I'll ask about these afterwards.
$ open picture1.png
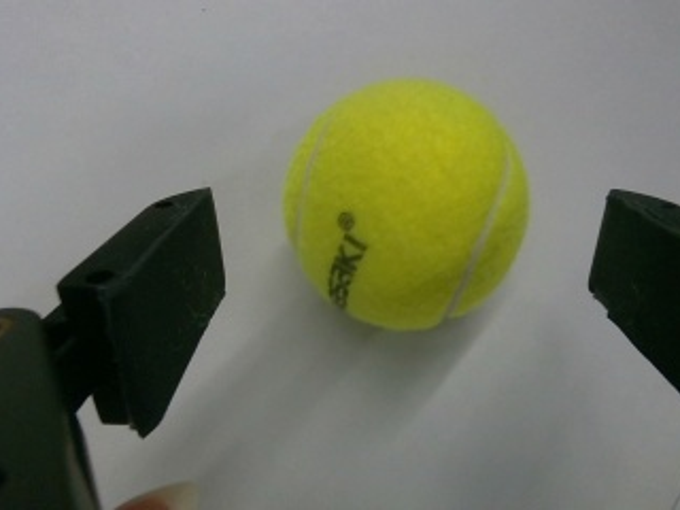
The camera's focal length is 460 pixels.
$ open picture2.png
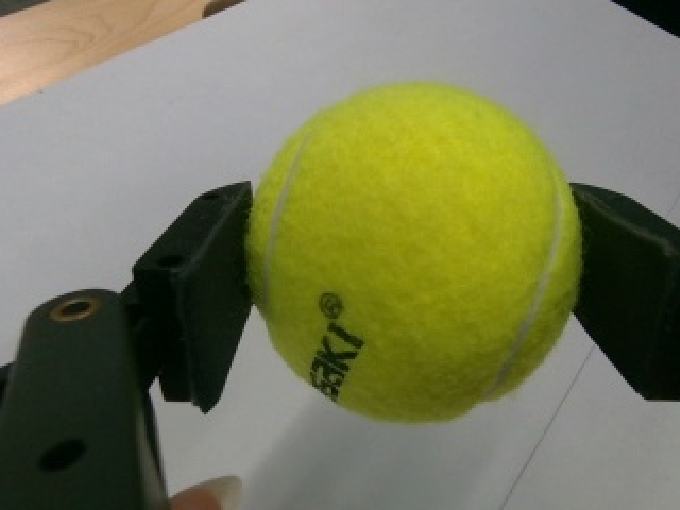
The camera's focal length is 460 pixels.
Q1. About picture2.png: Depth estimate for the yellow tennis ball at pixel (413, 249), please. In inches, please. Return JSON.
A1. {"estimate_in": 2.4}

